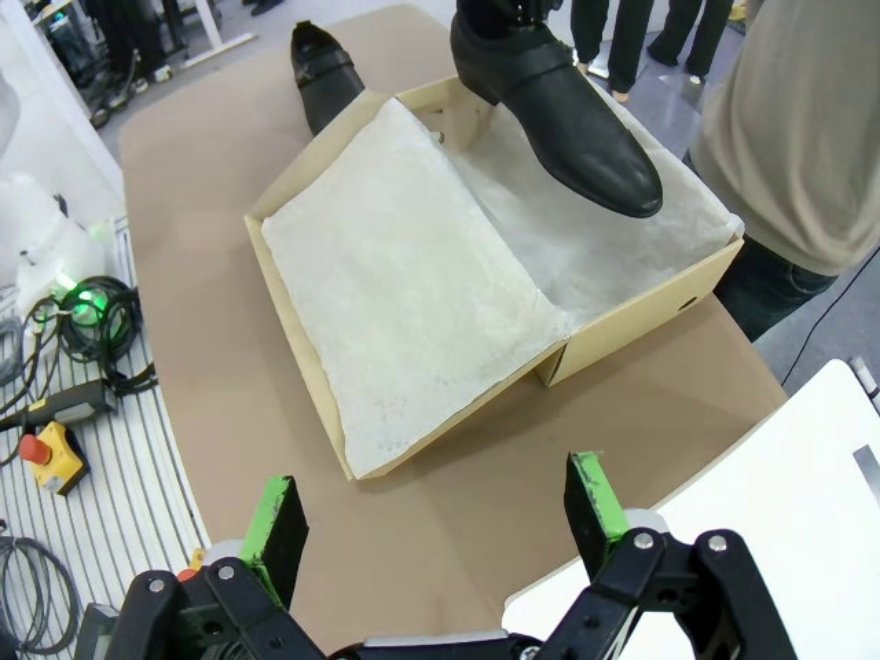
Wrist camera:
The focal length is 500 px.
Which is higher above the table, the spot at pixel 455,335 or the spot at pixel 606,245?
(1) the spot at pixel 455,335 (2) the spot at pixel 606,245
(1) the spot at pixel 455,335

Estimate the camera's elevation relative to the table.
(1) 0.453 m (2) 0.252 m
(1) 0.453 m

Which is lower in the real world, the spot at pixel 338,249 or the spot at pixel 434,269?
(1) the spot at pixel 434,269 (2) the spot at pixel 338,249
(2) the spot at pixel 338,249

